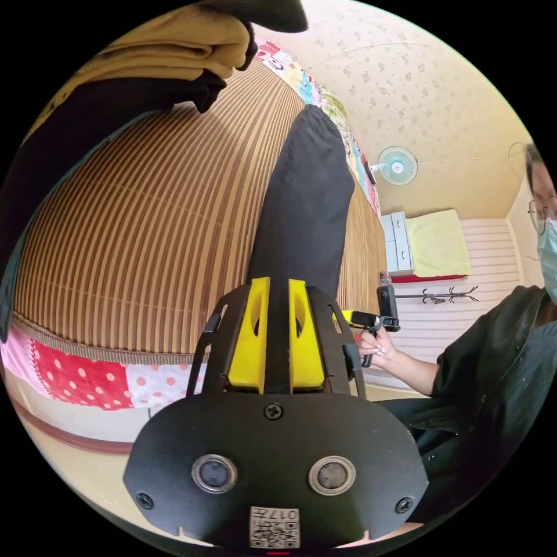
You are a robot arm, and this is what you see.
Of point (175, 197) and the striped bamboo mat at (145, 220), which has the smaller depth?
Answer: Of point (175, 197) and the striped bamboo mat at (145, 220), nearest the camera position is the striped bamboo mat at (145, 220).
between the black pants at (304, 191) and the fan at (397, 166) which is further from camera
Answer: Between the black pants at (304, 191) and the fan at (397, 166), the greater distance from the camera belongs to the fan.
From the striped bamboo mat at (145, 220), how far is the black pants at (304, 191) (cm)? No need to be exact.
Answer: As the crow flies, the striped bamboo mat at (145, 220) to the black pants at (304, 191) is 38 cm.
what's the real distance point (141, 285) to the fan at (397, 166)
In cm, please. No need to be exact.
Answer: The vector from point (141, 285) to the fan at (397, 166) has a length of 197 cm.
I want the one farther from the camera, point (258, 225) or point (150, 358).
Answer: Comparing point (150, 358) and point (258, 225), the more distant object is point (258, 225).
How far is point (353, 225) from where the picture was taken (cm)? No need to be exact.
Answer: Relative to the camera, point (353, 225) sits at a depth of 72 cm.
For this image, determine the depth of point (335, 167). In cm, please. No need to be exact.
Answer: The camera sees point (335, 167) at a depth of 57 cm.
